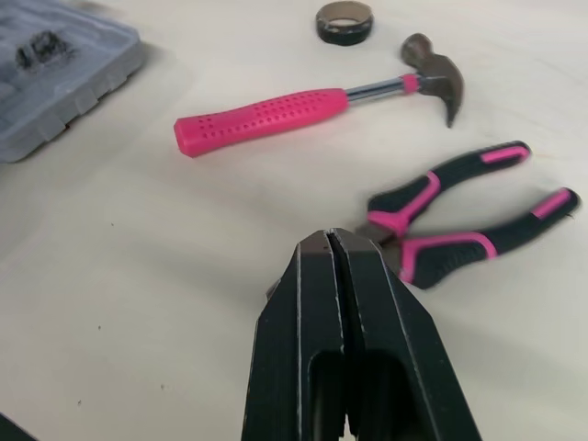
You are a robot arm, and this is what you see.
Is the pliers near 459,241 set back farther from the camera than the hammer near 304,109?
No.
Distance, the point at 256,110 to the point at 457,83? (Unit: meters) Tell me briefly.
~0.121 m
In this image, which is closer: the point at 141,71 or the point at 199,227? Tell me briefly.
The point at 199,227, by the look of it.
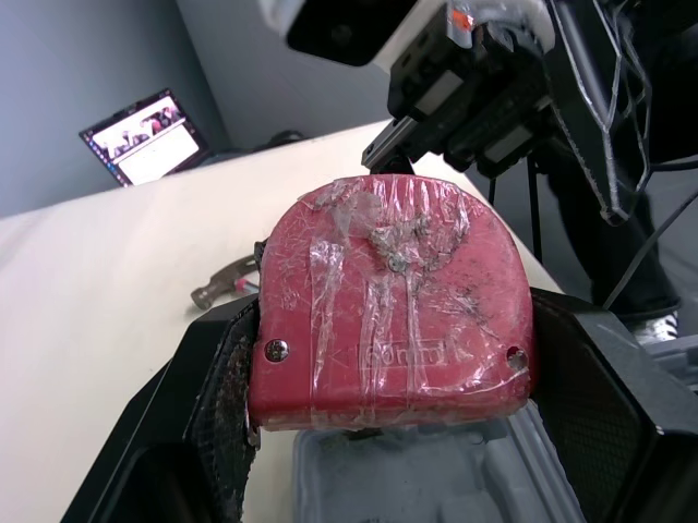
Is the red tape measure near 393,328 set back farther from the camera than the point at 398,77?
No.
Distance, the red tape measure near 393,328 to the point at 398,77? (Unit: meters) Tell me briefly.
~0.098 m
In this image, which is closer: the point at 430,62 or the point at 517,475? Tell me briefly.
The point at 430,62, by the look of it.
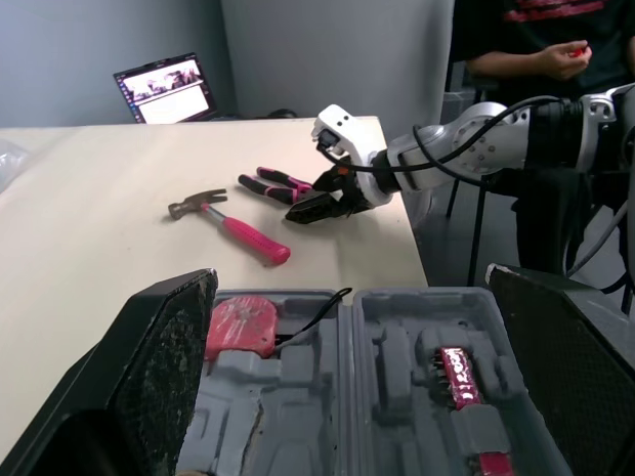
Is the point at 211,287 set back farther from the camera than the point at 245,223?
No.
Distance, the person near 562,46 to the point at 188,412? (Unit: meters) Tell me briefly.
~1.101 m
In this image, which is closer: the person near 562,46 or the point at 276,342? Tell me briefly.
The point at 276,342, by the look of it.
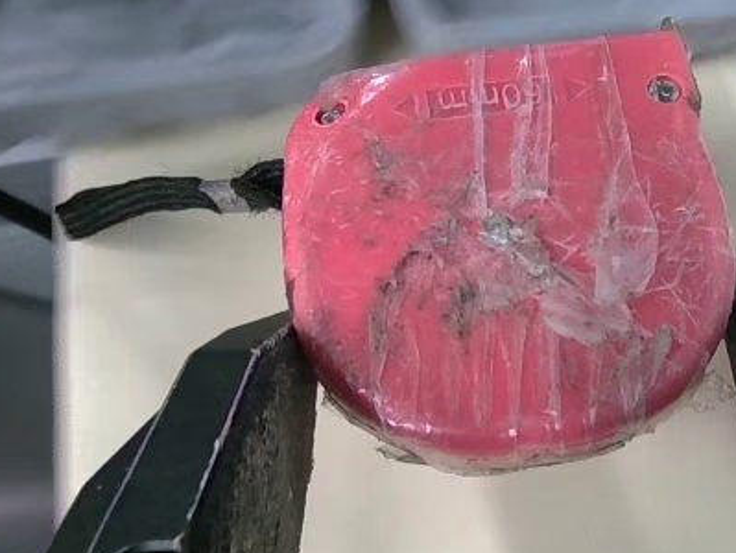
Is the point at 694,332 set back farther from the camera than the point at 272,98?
No.
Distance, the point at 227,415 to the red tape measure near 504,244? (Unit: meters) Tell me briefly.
~0.038 m
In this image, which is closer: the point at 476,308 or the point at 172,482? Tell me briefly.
The point at 172,482, by the look of it.
